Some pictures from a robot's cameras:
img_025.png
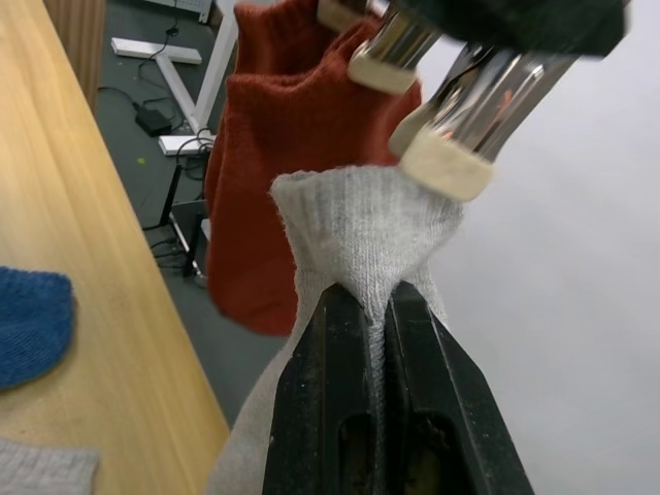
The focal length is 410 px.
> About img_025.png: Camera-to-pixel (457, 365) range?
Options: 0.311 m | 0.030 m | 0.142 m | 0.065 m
0.065 m
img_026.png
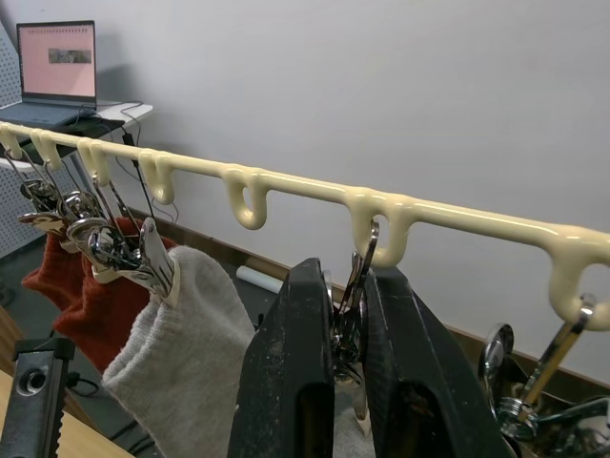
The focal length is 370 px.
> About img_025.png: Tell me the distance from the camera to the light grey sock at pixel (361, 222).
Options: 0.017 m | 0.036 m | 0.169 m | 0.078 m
0.078 m
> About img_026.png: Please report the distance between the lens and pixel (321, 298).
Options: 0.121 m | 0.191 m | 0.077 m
0.077 m
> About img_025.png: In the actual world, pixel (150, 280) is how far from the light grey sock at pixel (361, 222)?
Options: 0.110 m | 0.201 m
0.201 m
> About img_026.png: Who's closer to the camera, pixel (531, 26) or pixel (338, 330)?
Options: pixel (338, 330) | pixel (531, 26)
pixel (338, 330)
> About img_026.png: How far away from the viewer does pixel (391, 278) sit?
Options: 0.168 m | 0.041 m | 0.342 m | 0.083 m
0.083 m
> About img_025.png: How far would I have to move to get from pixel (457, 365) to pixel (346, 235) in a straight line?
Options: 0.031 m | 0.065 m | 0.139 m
0.031 m
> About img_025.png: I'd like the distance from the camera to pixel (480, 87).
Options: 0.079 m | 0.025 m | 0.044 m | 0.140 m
0.079 m
